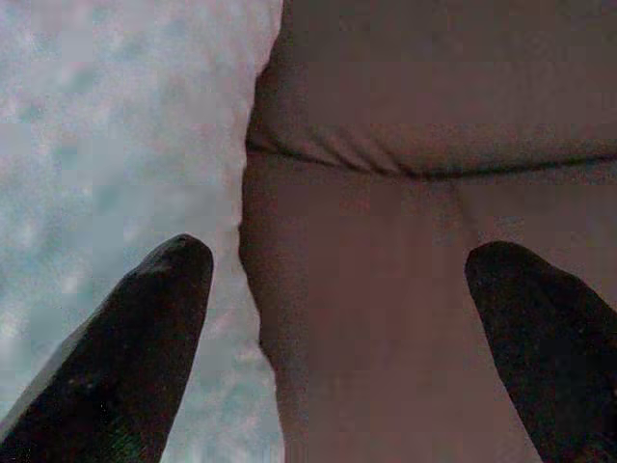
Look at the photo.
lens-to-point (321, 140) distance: 22.7 centimeters
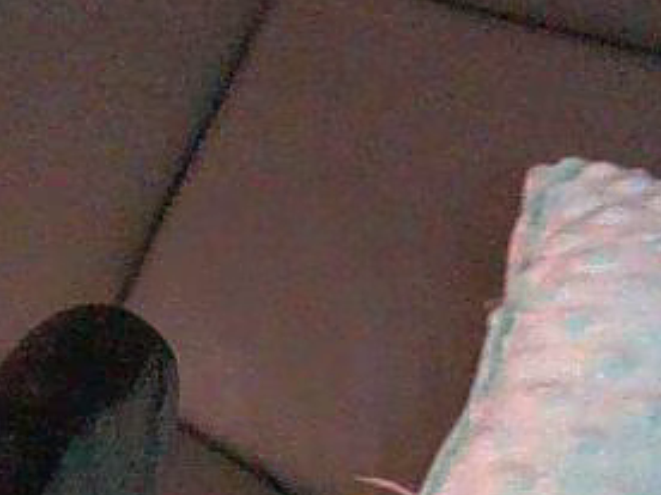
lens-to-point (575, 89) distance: 43.7 centimeters
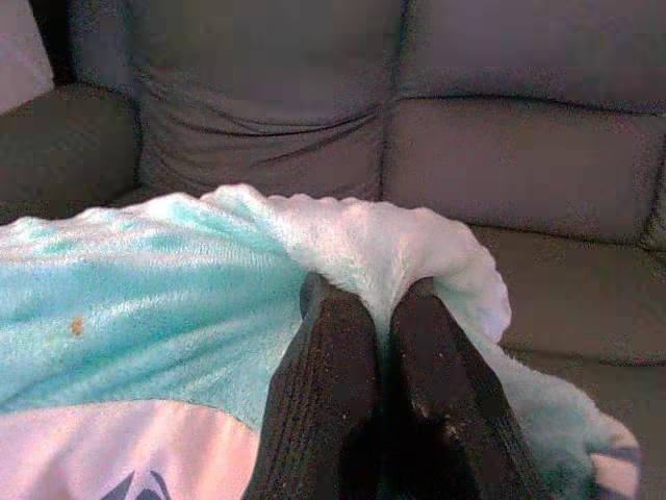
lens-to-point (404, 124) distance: 85.3 centimeters
